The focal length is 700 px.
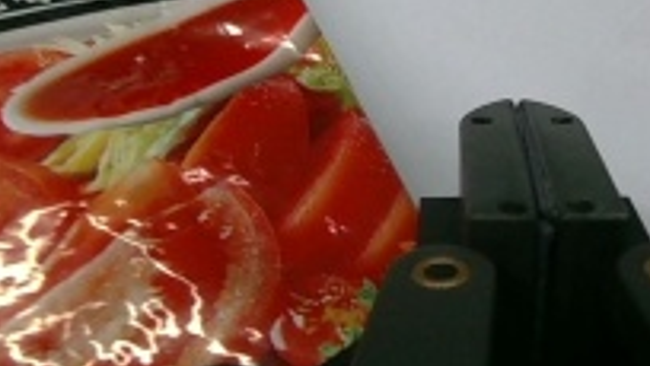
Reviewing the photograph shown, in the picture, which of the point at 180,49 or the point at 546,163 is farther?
the point at 180,49

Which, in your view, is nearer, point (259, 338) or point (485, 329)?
point (485, 329)

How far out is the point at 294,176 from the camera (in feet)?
0.35

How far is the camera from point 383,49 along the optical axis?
154 mm

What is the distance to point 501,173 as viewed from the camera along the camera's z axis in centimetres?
8.4

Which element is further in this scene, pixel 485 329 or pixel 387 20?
pixel 387 20

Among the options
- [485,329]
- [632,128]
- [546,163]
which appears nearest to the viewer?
[485,329]

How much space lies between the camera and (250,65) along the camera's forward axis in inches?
4.60

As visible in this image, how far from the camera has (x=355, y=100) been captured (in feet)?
0.38

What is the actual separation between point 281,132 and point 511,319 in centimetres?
4.9

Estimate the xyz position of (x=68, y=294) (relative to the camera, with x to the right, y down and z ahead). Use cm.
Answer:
(-3.2, 1.4, 9.8)

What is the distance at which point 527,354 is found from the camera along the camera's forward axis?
7.9 centimetres

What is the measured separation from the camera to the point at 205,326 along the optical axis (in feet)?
0.32

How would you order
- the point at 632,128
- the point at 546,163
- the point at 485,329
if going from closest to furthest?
the point at 485,329
the point at 546,163
the point at 632,128

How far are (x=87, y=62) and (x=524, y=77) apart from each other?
0.284ft

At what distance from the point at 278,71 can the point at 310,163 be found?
18 millimetres

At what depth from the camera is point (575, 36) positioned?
0.15 meters

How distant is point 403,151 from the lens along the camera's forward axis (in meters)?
0.14

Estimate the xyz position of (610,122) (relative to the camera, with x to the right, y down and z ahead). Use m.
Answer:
(0.061, -0.013, 0.141)

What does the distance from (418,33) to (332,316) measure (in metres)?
0.08

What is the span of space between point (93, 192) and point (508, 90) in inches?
3.39

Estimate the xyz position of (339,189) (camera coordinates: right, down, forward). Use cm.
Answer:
(0.3, 0.1, 10.8)

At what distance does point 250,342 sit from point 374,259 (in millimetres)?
20
